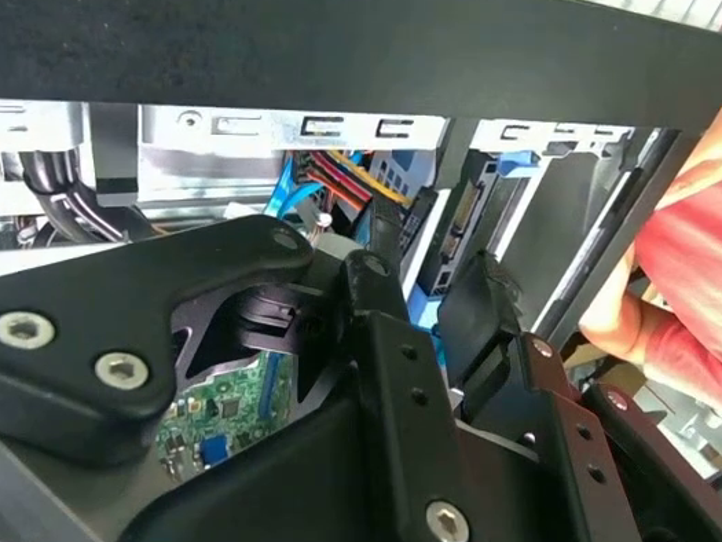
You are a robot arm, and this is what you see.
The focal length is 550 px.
lens-to-surface at (446, 21) distance (millimetres) = 132
true distance the surface at (662, 219) to the surface at (667, 363) (millimetres) = 215
camera depth of the surface at (7, 341) (millimetres) = 66
distance camera to the surface at (667, 363) (millimetres) = 745
the surface at (140, 129) observed depth (millimetres) = 122
the surface at (465, 139) range from camera (millimetres) = 166
the surface at (640, 107) or the surface at (662, 219) nearer camera = surface at (640, 107)
